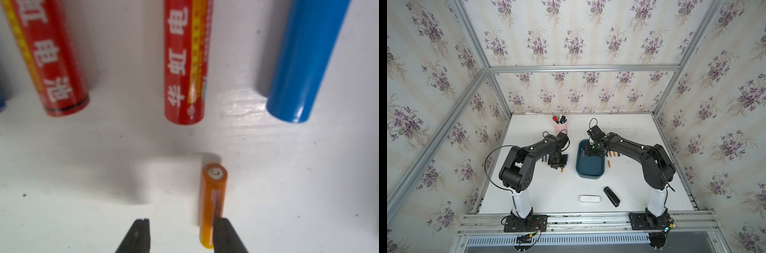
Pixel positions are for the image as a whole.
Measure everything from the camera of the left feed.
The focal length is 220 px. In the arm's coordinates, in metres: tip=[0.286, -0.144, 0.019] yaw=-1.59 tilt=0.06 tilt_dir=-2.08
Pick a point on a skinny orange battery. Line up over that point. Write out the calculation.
Skinny orange battery: at (212, 199)
Going straight down, the gripper lands at: (183, 204)
Error right in the image ≈ 0.012 m
Error up in the image ≈ 0.013 m
Image right, in the arm's axes = (cos(yaw), sin(yaw)) = (cos(-1.59), sin(-1.59)) = (-0.019, -1.000)
Image up, in the arm's axes = (-sin(yaw), cos(yaw)) = (1.000, -0.019)
Move = error right × image right + error up × image up = 0.012 × (-0.019, -1.000) + 0.013 × (1.000, -0.019) = (0.013, -0.012) m
Goal = tip + move = (0.286, -0.144) + (0.013, -0.012) = (0.299, -0.156) m
Length of the move = √(0.013² + (-0.012)²) = 0.018 m
Lined up before moving (within 0.02 m)? 0.018 < 0.02, so yes
